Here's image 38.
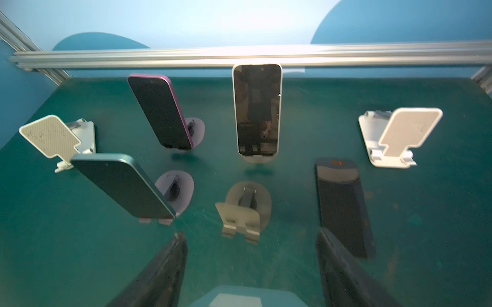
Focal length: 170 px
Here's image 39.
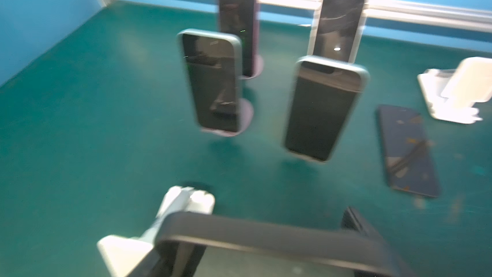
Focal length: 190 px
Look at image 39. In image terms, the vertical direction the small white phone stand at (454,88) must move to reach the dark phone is down.
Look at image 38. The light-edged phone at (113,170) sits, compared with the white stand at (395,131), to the left in the photo.
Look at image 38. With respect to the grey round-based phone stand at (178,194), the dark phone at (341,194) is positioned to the right in the frame.
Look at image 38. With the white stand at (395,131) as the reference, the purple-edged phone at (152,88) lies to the left in the picture.
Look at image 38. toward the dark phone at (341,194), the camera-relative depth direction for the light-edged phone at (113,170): farther
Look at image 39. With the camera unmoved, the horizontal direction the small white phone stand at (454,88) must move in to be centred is left.
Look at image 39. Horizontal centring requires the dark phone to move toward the left.
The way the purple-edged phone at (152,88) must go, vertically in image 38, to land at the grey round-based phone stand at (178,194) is down.
